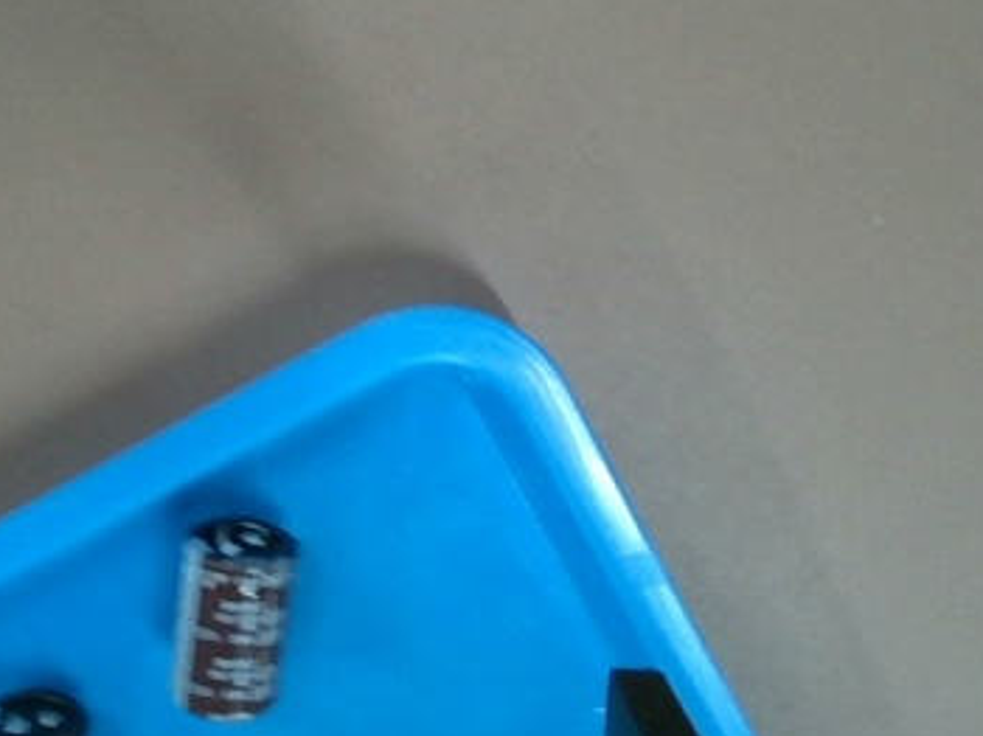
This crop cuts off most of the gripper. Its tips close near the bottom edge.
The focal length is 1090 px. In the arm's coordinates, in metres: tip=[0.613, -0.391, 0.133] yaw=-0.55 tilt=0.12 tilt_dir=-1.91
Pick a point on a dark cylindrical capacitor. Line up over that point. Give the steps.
Dark cylindrical capacitor: at (242, 557)
Where the gripper would land: (303, 442)
Error right in the image ≈ -0.015 m
Error up in the image ≈ -0.021 m
Image right, in the arm's axes = (cos(yaw), sin(yaw)) = (cos(-0.55), sin(-0.55)) = (0.853, -0.523)
Image up, in the arm's axes = (-sin(yaw), cos(yaw)) = (0.523, 0.853)
Move = error right × image right + error up × image up = -0.015 × (0.853, -0.523) + (-0.021) × (0.523, 0.853) = (-0.024, -0.010) m
Target = tip + move = (0.613, -0.391) + (-0.024, -0.010) = (0.589, -0.401) m
Distance to move = √((-0.024)² + (-0.010)²) = 0.026 m
Lined up before moving (within 0.02 m)? 0.026 ≥ 0.02, so no
